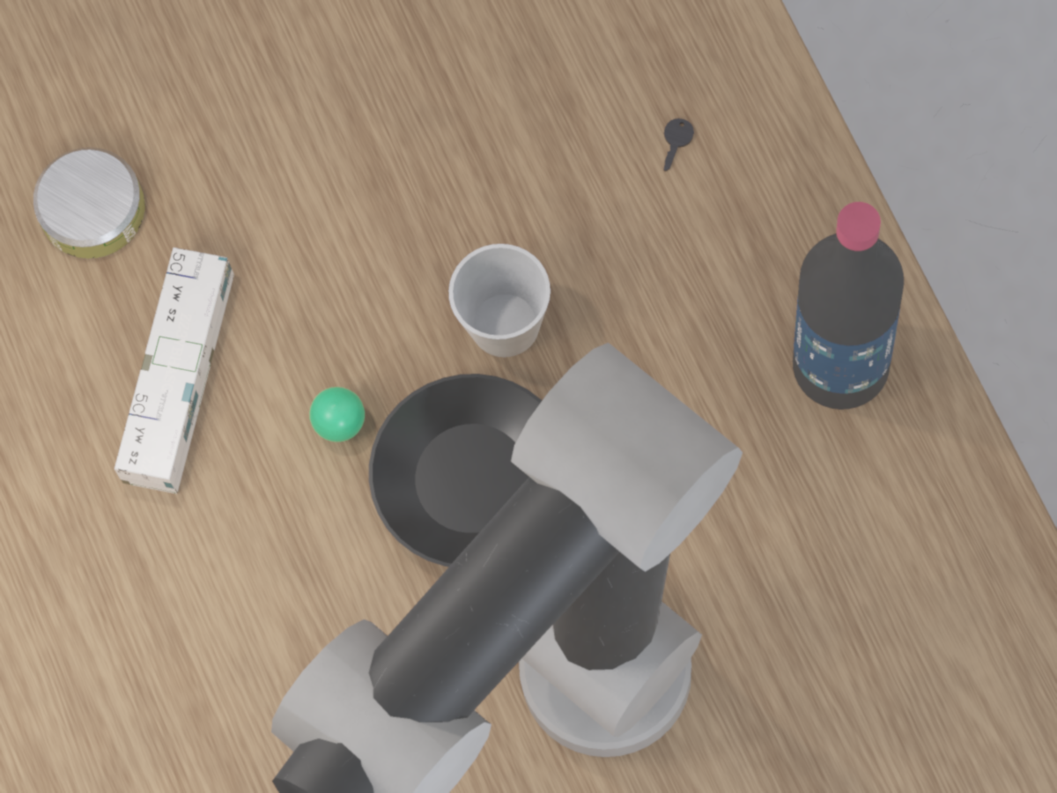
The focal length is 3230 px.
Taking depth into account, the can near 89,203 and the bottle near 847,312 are 0.6 m apart.
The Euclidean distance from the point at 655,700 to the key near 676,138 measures 0.5 m.
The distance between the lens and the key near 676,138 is 2.6 m.
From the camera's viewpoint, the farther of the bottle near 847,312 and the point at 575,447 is the bottle near 847,312.
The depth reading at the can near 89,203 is 2.6 m.
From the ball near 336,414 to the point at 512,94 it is 0.3 m.
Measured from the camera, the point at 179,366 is 2.5 m away.
